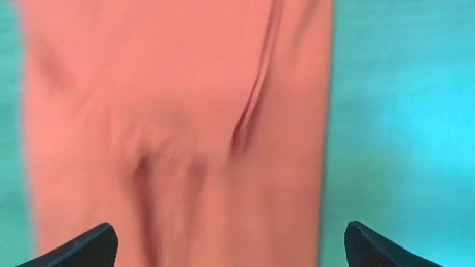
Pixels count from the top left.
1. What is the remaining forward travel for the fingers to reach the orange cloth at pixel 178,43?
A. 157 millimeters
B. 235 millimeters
A
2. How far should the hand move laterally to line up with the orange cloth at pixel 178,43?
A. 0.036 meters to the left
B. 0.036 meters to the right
A
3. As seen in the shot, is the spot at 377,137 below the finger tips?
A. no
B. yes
A
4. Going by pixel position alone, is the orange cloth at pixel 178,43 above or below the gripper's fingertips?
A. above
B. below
A
